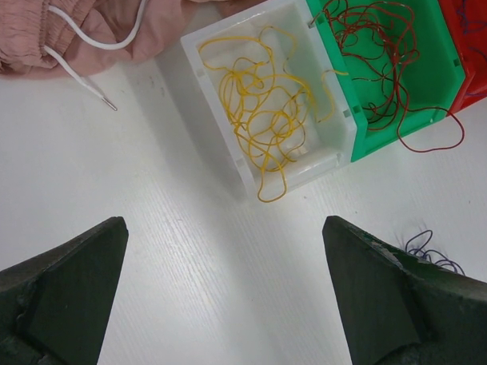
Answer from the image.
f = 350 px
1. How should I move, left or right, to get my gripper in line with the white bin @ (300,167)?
Going by the photo, right.
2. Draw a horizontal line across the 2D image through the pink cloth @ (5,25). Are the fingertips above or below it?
The fingertips appear below the pink cloth @ (5,25) in the 2D image.
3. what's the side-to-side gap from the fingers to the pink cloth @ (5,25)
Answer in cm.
18.9 cm left, more or less.
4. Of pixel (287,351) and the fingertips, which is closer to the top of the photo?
The fingertips are nearer the top of the photo than pixel (287,351).
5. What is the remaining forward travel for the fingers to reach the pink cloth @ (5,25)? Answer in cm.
The pink cloth @ (5,25): 20.9 cm.
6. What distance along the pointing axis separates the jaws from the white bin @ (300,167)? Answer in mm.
158 mm forward.
